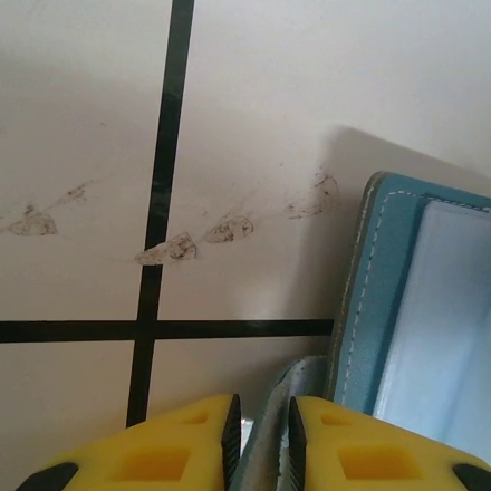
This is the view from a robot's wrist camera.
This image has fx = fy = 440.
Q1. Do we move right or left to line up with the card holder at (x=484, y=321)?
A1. right

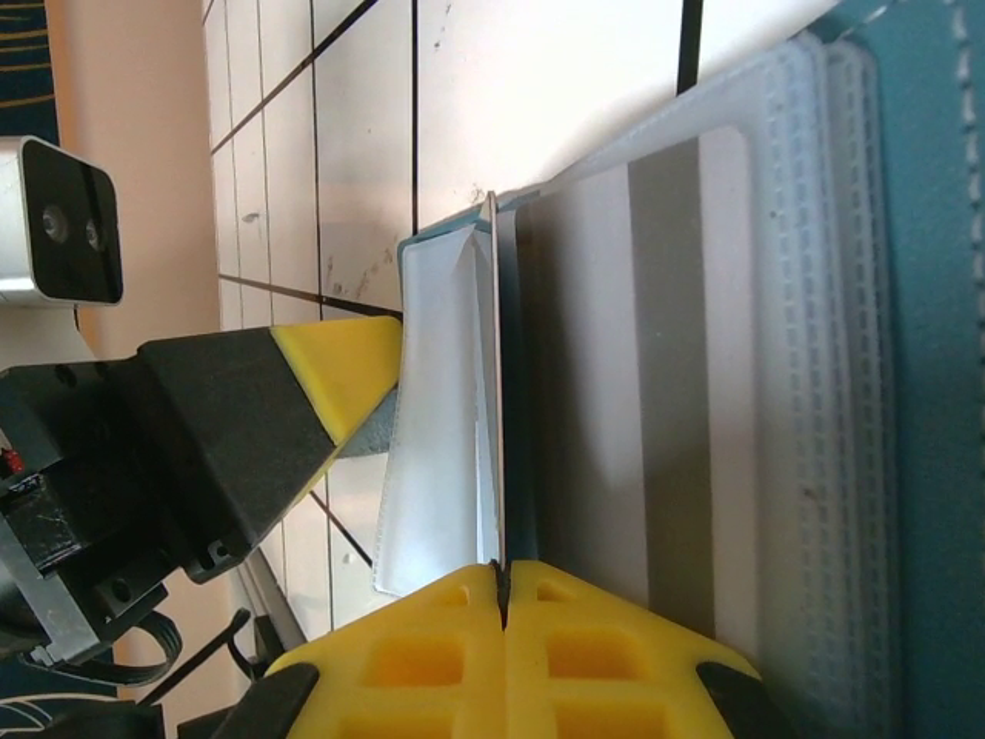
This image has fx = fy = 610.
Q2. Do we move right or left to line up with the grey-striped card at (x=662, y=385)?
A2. right

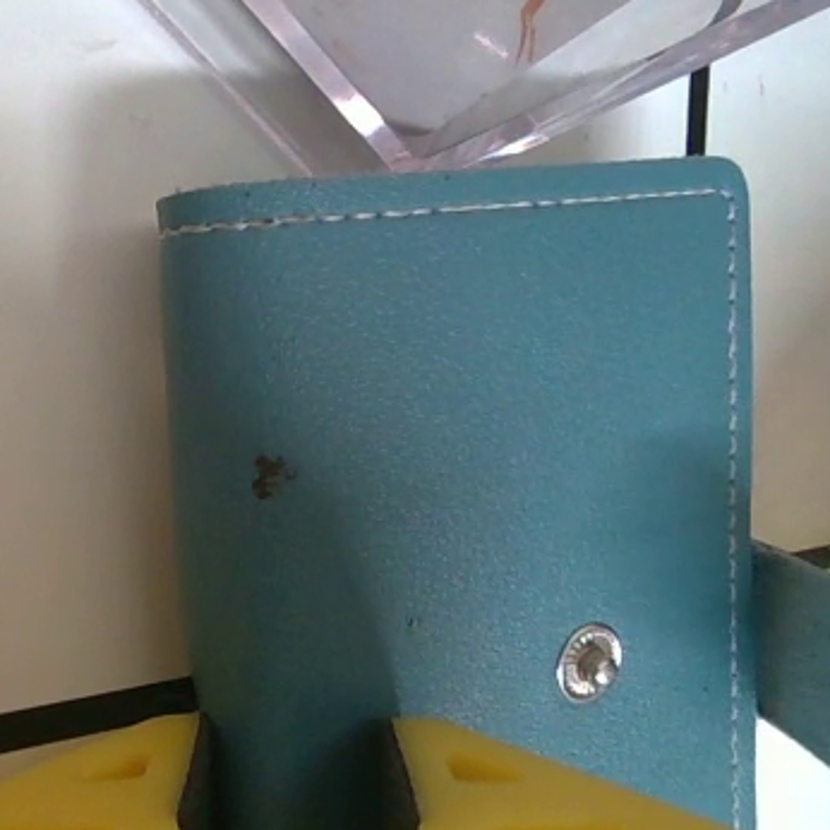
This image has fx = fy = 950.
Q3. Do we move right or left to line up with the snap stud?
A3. right

